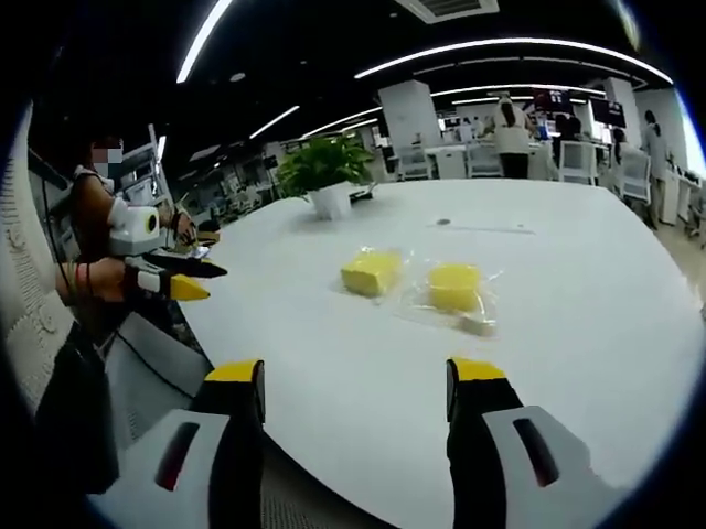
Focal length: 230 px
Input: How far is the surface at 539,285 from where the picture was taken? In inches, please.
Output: roughly 11in
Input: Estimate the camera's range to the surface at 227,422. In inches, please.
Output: roughly 2in
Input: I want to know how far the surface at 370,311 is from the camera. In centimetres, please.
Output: roughly 36cm
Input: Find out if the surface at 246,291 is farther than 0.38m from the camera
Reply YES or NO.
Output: YES
